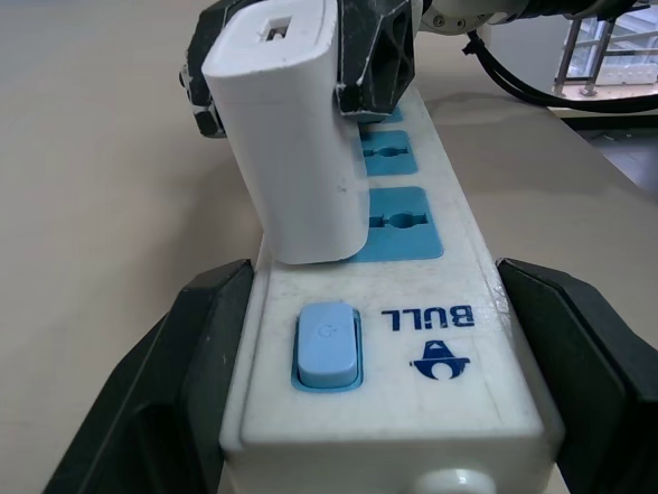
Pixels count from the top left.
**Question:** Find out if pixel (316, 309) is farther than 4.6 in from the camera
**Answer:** no

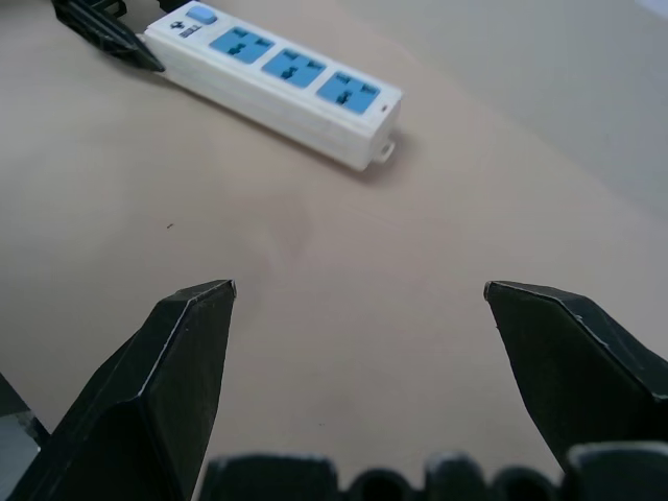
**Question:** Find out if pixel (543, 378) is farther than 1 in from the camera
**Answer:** yes

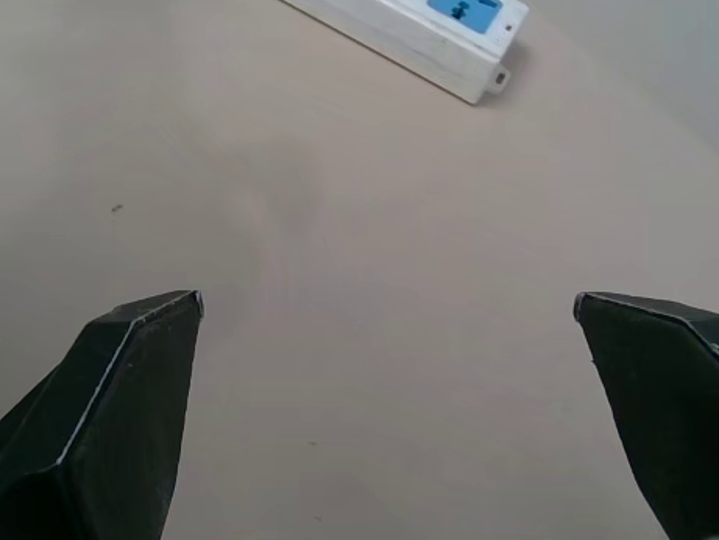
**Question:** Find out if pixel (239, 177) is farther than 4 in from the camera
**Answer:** yes

